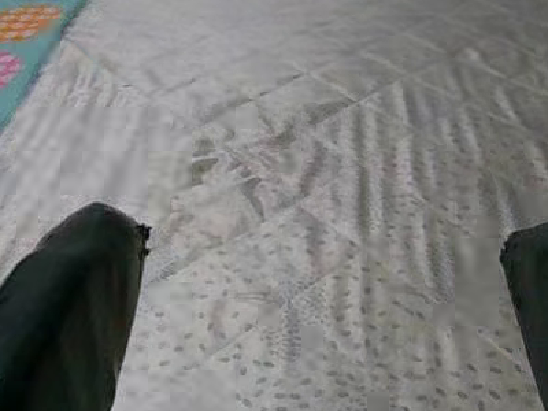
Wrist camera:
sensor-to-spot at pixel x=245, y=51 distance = 0.83 meters
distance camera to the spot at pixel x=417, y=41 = 0.83 meters
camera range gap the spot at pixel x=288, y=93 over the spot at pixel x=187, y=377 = 0.29 meters
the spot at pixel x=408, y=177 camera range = 0.61 meters
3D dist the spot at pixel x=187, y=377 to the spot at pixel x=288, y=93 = 0.42 meters
